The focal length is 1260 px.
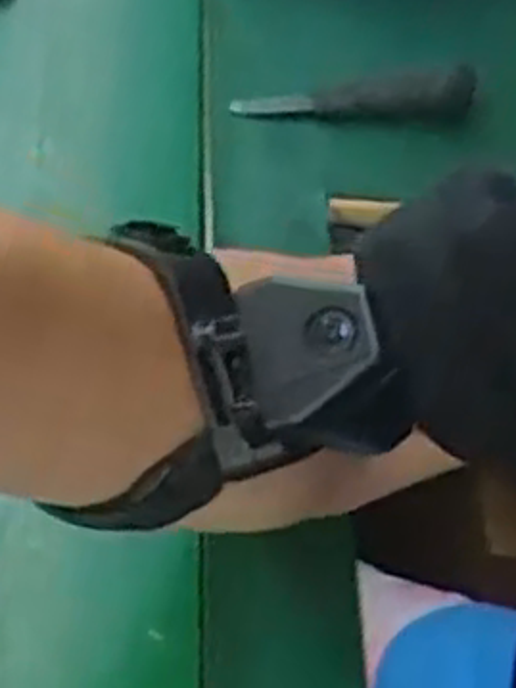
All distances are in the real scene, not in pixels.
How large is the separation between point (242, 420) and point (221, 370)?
0.041ft

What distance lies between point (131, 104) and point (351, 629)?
37.83 inches

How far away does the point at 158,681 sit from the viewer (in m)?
0.438

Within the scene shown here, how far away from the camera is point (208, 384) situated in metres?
0.287

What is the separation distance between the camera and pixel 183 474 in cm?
29.5

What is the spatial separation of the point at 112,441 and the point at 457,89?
1.175ft

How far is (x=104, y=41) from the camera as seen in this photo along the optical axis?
119.2 centimetres

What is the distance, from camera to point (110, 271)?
0.898 ft

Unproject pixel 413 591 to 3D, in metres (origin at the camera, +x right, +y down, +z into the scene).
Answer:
(0.081, 0.130, 0.661)

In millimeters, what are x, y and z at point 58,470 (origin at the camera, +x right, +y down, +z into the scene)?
(-45, 28, 278)

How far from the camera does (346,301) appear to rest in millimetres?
262

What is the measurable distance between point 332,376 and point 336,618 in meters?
0.135

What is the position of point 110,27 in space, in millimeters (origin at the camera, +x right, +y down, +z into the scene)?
(-137, -287, 1182)

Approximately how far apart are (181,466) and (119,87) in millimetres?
991

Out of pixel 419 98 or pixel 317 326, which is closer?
pixel 317 326

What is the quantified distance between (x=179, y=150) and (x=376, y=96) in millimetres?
784

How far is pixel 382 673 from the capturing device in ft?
1.999

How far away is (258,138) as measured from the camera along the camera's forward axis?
0.570 metres

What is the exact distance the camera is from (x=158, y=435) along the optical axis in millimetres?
287
